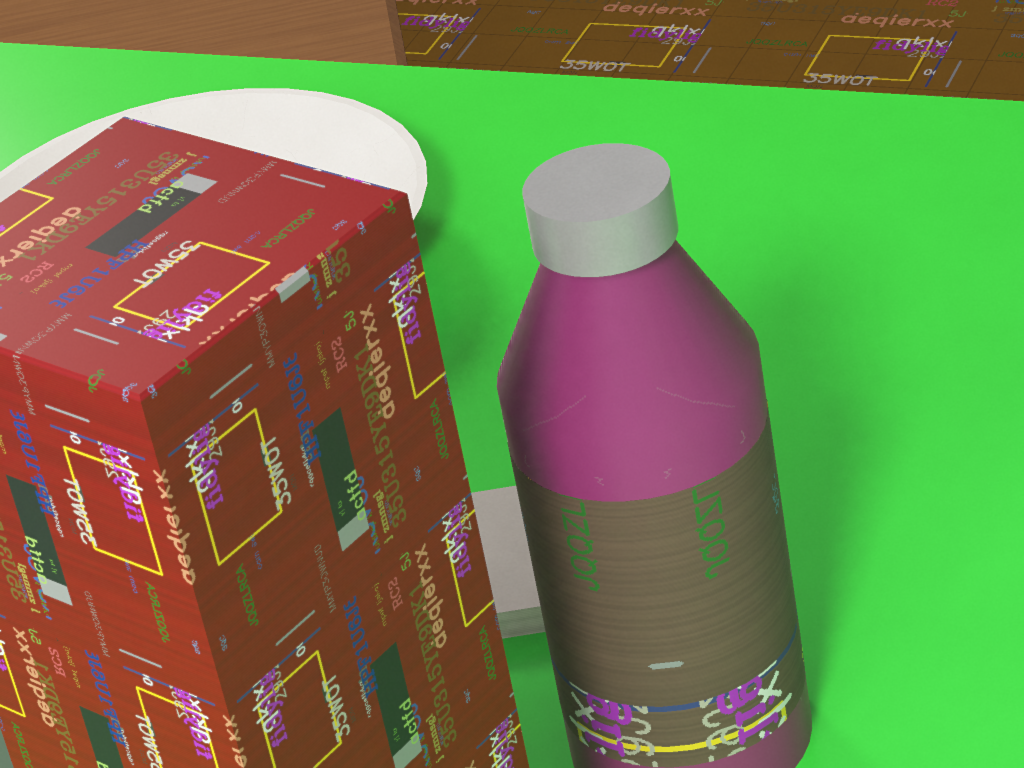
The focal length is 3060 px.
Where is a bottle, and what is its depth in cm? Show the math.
Location: (649, 483)
Edges: (516, 483), (773, 444)
Apparent size = √((773 − 516)² + (483 − 444)²) = 260 px
Actual size ≈ 5.5 cm
Distance from the camera = focal length × actual size / apparent size = 3060 × 5.5 / 260 = 64.7 cm
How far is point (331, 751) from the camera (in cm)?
55.5
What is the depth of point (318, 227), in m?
0.527
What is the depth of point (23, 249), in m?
0.537
